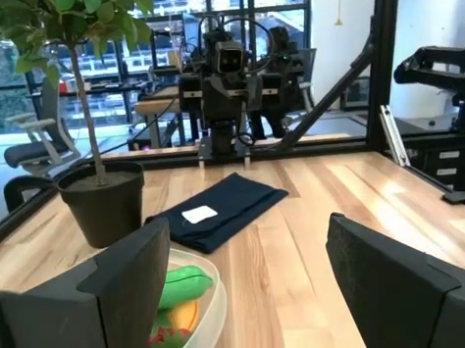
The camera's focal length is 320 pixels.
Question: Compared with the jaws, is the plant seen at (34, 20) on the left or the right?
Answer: Left

